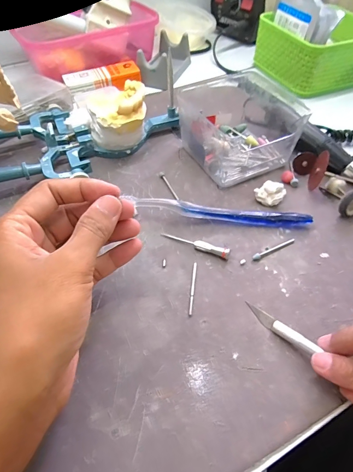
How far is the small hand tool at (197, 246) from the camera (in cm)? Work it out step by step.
Edge pixels: (161, 234), (229, 255)
True span parallel to the image plane ≈ 5.9 cm
Span in the image = sqrt((229 - 161)^2 + (255 - 234)^2) = 71 px
Focal length ≈ 310 px
Distance from the camera = focal length * true span / span in the image = 310 * 5.9 / 71 = 25.8 cm
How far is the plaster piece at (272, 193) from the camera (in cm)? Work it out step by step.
Edge pixels: (254, 192), (286, 192)
True span parallel to the image plane ≈ 3.0 cm
Span in the image = 286 - 254 = 32 px
Distance from the camera = focal length * true span / span in the image = 310 * 3.0 / 32 = 29.1 cm
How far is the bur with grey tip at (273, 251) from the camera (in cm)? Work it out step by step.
Edge pixels: (252, 259), (294, 239)
True span parallel to the image plane ≈ 3.9 cm
Span in the image = sqrt((294 - 252)^2 + (259 - 239)^2) = 47 px
Distance from the camera = focal length * true span / span in the image = 310 * 3.9 / 47 = 25.7 cm
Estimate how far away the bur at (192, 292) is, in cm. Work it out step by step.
Edge pixels: (195, 262), (189, 316)
True span parallel to the image plane ≈ 4.1 cm
Span in the image = sqrt((195 - 189)^2 + (316 - 262)^2) = 54 px
Distance from the camera = focal length * true span / span in the image = 310 * 4.1 / 54 = 23.5 cm
